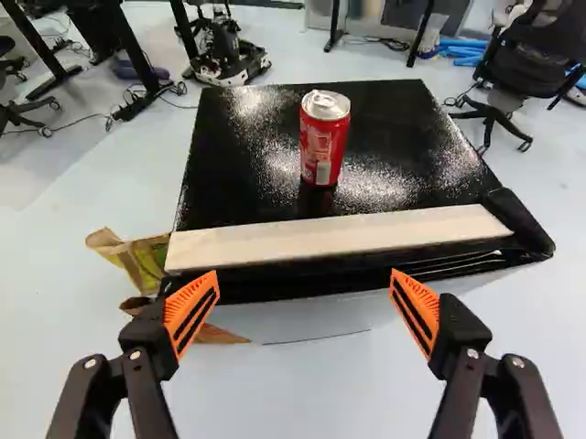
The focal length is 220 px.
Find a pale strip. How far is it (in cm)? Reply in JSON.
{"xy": [233, 246], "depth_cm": 26.1}
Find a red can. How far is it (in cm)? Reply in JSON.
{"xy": [324, 109], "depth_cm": 23.5}
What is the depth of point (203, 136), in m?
0.366
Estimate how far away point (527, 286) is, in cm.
108.0
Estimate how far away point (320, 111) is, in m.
0.234
